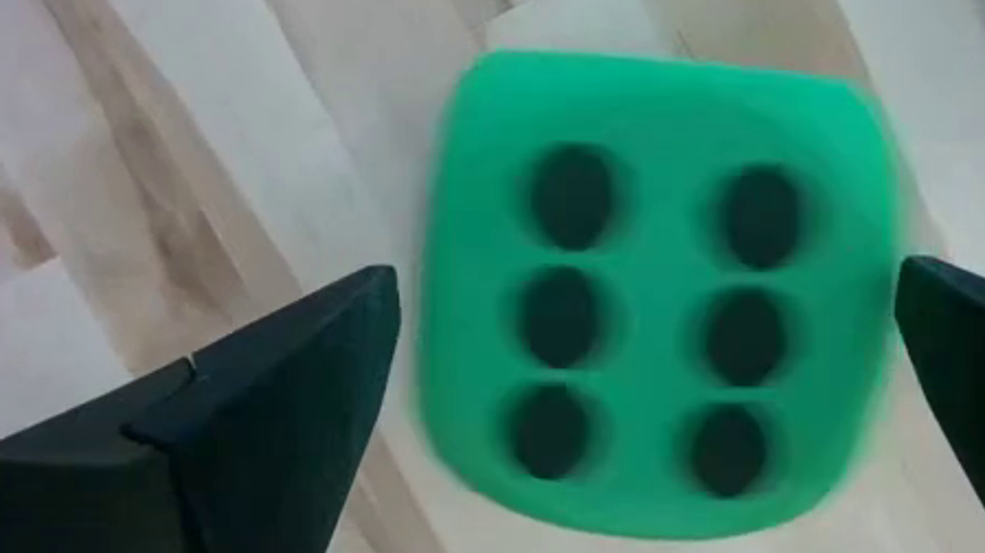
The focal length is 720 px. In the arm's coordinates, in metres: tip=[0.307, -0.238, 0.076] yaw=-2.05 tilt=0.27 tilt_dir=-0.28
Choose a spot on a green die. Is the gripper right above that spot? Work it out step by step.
Green die: at (657, 275)
Where the gripper would land: (664, 301)
Offset right in the image: about -0.002 m
Offset up in the image: about 0.004 m
Image right, in the arm's axes = (cos(yaw), sin(yaw)) = (cos(-2.05), sin(-2.05)) = (-0.461, -0.887)
Image up, in the arm's axes = (-sin(yaw), cos(yaw)) = (0.887, -0.461)
Move = offset right * image right + offset up * image up = -0.002 * (-0.461, -0.887) + 0.004 * (0.887, -0.461) = (0.004, 0.000) m
Goal = tip + move = (0.307, -0.238) + (0.004, 0.000) = (0.311, -0.238) m
Distance to move = sqrt(0.004^2 + 0.000^2) = 0.004 m
Lined up (within 0.02 m)? 0.004 < 0.02, so yes
